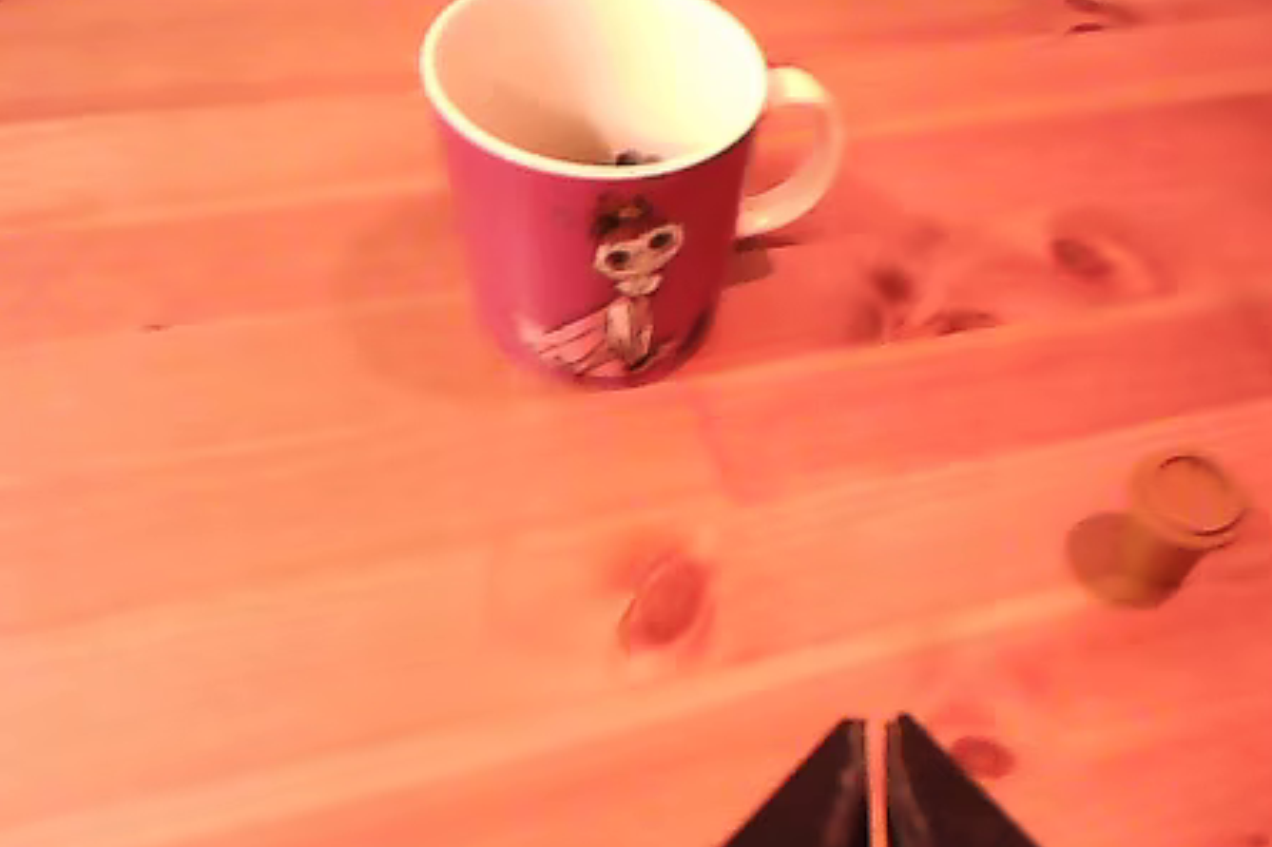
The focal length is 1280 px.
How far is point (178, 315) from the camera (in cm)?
35.4
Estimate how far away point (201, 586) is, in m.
0.306
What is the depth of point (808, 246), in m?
0.408
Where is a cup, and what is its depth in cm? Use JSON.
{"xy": [600, 98], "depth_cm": 36.2}
